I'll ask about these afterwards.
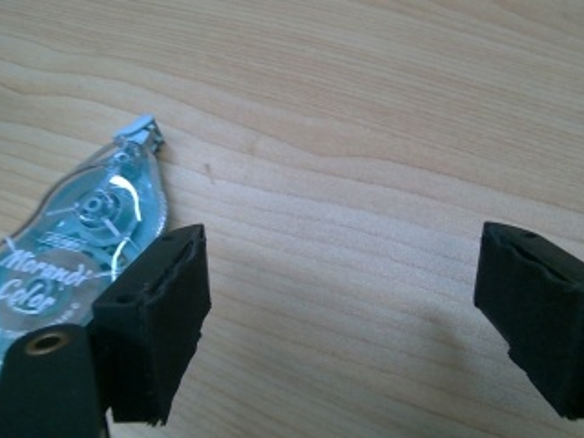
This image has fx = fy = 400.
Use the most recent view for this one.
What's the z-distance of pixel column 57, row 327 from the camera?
0.063 metres.
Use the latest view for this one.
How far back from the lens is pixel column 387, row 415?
0.106 metres.
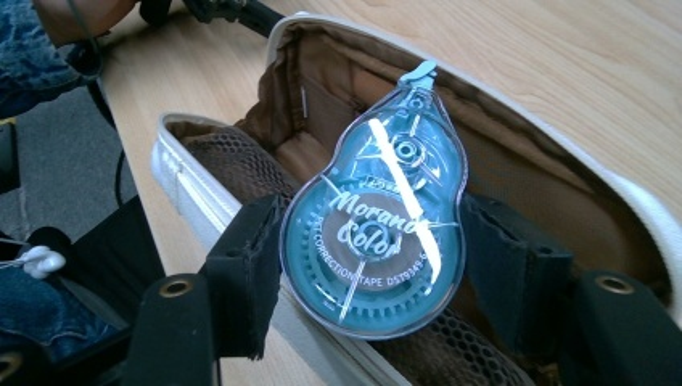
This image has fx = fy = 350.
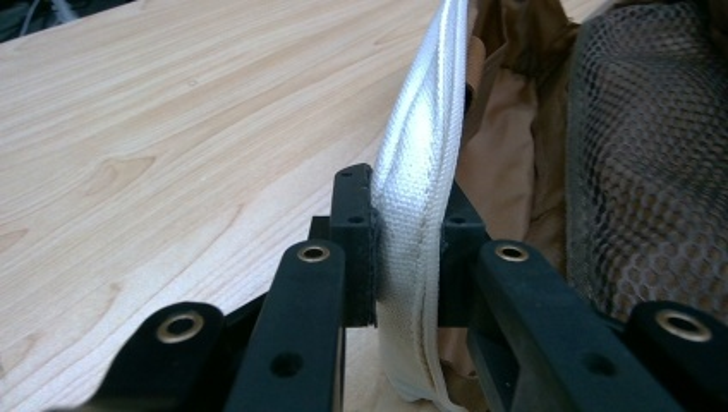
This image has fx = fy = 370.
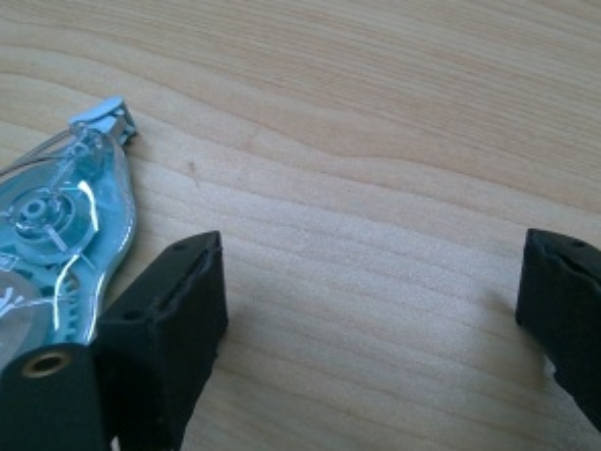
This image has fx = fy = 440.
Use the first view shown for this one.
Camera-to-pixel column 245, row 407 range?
0.109 metres.
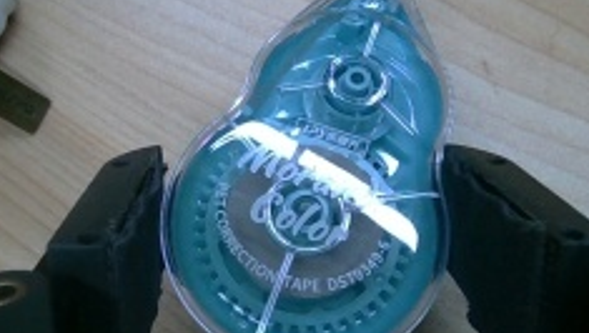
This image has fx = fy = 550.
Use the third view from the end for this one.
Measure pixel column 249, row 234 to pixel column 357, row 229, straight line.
0.111 metres.
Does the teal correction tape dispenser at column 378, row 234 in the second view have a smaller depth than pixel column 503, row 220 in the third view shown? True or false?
True.
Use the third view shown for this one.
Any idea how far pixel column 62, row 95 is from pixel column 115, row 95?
0.033 metres.
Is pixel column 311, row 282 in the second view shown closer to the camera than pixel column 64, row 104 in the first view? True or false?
True.
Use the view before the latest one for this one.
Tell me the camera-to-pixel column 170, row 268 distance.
0.077 metres.
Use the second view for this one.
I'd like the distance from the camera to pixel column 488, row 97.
0.126 metres.
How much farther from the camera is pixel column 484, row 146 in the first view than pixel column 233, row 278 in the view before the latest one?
0.030 metres.
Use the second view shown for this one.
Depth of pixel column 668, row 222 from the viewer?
0.100 metres.
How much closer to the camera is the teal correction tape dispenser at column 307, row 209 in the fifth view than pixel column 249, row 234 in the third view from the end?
0.100 metres.
